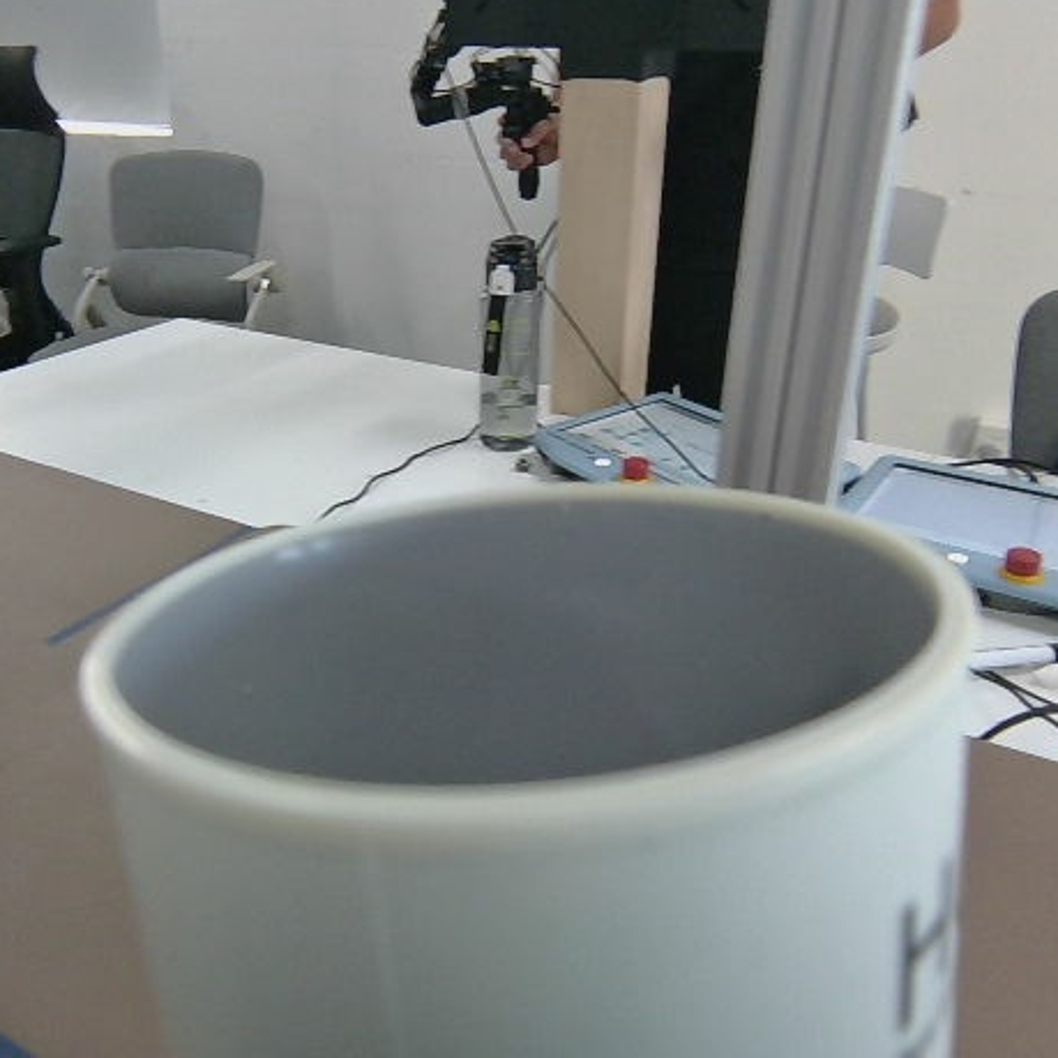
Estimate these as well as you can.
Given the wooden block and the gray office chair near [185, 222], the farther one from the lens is the gray office chair.
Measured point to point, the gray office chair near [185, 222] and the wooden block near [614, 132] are one hundred eighty-six centimetres apart.
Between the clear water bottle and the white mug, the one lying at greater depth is the clear water bottle.
